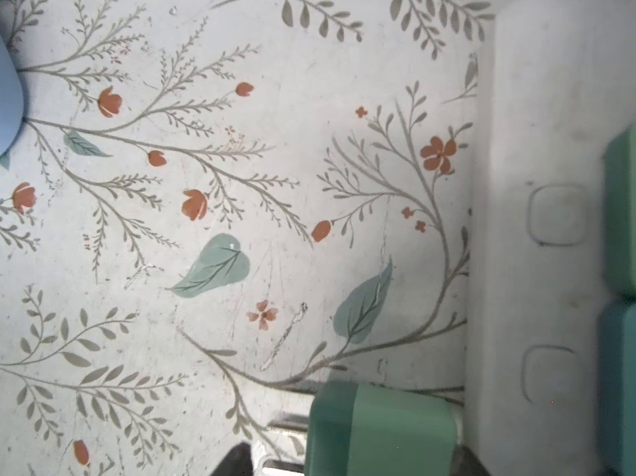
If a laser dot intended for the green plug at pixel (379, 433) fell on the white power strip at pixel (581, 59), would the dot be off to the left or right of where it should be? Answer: Right.
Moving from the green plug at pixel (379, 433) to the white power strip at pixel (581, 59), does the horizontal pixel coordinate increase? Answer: Yes.
